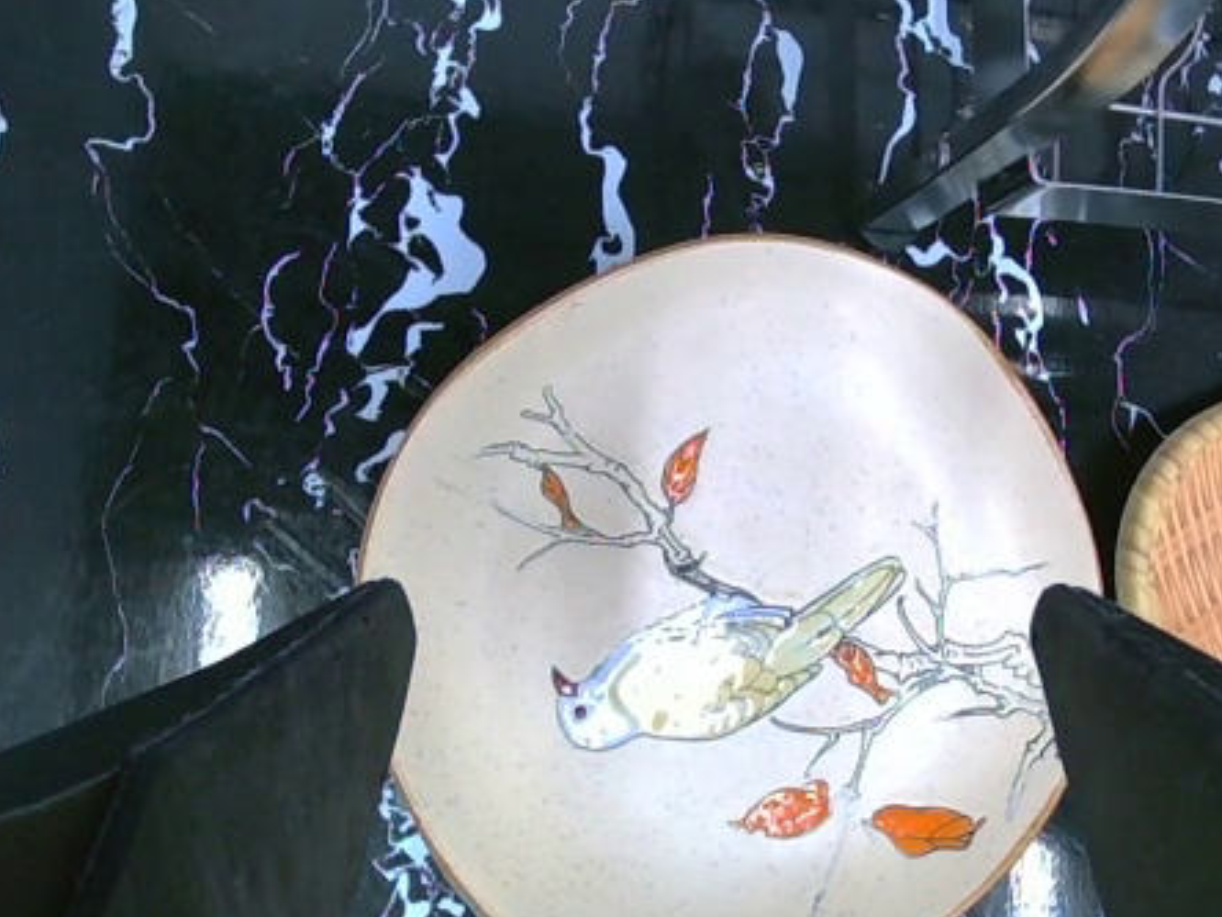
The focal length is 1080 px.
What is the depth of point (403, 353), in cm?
31.8
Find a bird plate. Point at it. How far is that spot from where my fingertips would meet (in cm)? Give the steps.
Where the fingertips would meet: at (730, 612), depth ≈ 14.9 cm
Bird plate: at (725, 530), depth ≈ 29.5 cm
Forward = object depth - fingertip depth = 29.5 - 14.9 = 14.6 cm
Right of the fingertips ≈ -0.3 cm
Down from the fingertips ≈ -0.4 cm
Total distance = √(forward² + right² + down²) = √(14.6² + (-0.3)² + (-0.4)²) = 14.6 cm
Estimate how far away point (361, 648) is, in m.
0.126
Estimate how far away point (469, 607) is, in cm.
27.0
